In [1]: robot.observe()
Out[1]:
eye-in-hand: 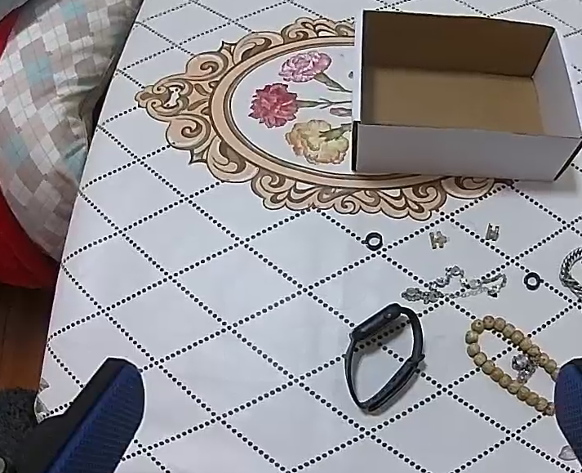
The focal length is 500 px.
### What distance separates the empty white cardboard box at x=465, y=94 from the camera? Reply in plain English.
Roughly 415 millimeters.

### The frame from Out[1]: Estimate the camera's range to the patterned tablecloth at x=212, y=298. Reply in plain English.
Maybe 369 millimeters.

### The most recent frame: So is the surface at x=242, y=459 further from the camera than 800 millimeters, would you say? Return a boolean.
false

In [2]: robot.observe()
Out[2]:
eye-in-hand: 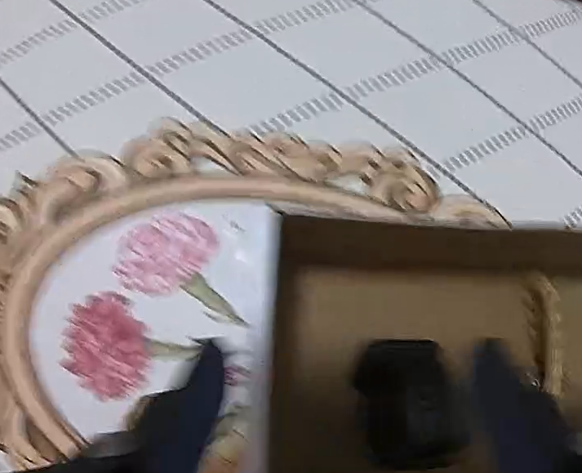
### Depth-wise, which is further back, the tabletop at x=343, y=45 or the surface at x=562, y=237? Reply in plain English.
The tabletop at x=343, y=45 is further away.

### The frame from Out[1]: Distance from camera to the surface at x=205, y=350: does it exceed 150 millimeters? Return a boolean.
true

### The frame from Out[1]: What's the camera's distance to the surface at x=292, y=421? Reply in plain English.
Estimated at 332 millimeters.

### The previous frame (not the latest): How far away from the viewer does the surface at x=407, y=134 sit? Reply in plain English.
About 340 millimeters from the camera.

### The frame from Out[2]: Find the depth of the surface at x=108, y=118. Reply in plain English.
239 millimeters.

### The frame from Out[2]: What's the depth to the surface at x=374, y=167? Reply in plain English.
Somewhere near 240 millimeters.

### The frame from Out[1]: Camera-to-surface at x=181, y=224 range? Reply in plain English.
394 millimeters.

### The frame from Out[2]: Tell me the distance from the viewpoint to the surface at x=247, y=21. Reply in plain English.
I'd estimate 256 millimeters.

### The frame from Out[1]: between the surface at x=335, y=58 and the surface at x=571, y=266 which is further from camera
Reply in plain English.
Farther: the surface at x=335, y=58

